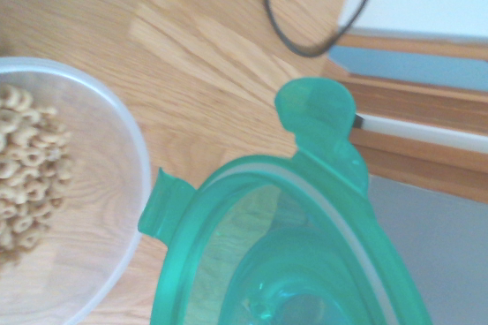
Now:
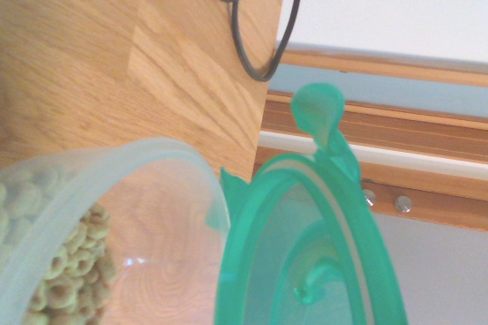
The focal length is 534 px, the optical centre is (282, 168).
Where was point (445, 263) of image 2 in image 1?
out of view
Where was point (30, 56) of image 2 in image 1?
[30, 19]
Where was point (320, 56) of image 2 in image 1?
[450, 43]
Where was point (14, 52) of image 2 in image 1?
[16, 15]
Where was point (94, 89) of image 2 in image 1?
[92, 46]
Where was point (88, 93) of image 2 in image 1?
[86, 48]
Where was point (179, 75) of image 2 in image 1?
[192, 44]
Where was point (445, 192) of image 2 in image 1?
out of view
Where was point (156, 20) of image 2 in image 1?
out of view
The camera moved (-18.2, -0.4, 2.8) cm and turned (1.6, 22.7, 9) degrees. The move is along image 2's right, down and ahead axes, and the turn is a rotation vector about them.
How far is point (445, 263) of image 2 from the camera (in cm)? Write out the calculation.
In image 1: out of view, so can't triangulate
Depth ≈ 191.7 cm
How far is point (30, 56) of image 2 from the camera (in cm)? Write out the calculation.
In image 1: (30, 19)
Lens distortion: small
Corrected for the turn = (30, 19) rotated by (-1.6, -22.7, -9) degrees = (-336, 61)
Disparity in x = -336 − 30 = -366 px
Pixels from centre = -336 − 282 = -618 px
Depth = (focal length × move right − pixels from centre × move ahead) ÷ disparity = (534 × (-18.2) − (-618) × 2.8) ÷ (-366) = (-9718.8 − (-1730.4)) ÷ (-366) = -7988.4 ÷ (-366) = 21.8 cm
